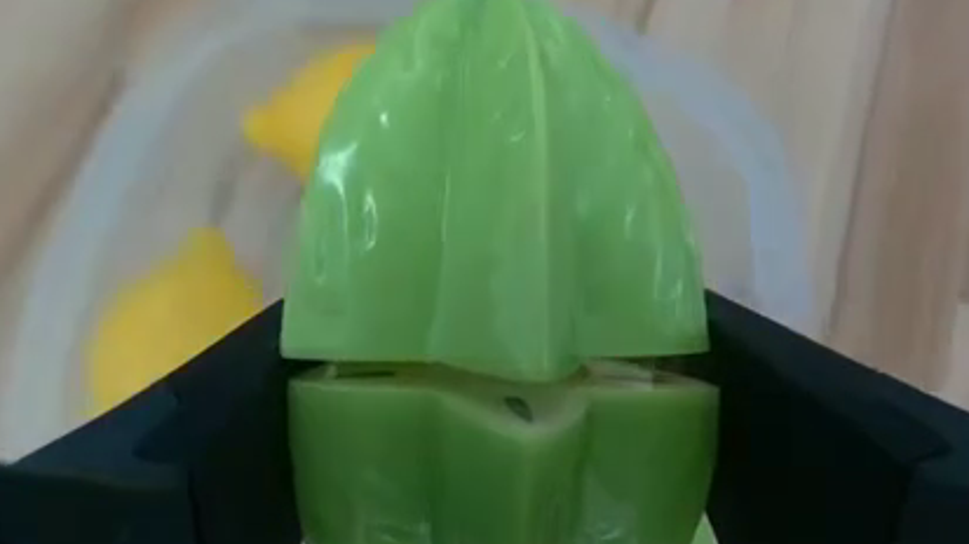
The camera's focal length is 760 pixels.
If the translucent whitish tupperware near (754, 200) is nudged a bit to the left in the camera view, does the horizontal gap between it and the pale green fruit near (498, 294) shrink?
yes
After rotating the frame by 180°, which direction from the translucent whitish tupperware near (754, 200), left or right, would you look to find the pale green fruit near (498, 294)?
right
